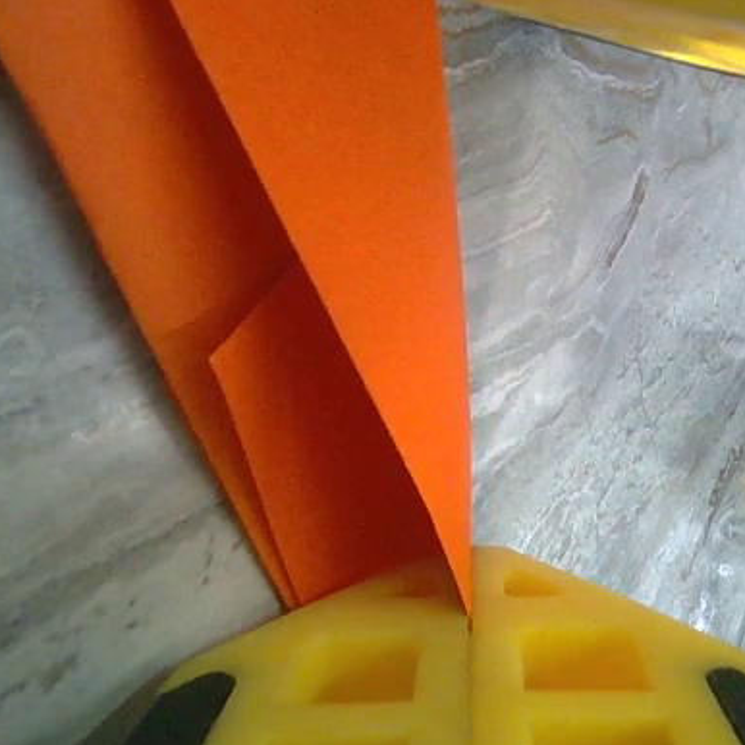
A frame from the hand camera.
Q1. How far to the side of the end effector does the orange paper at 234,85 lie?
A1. left 1.9 centimeters

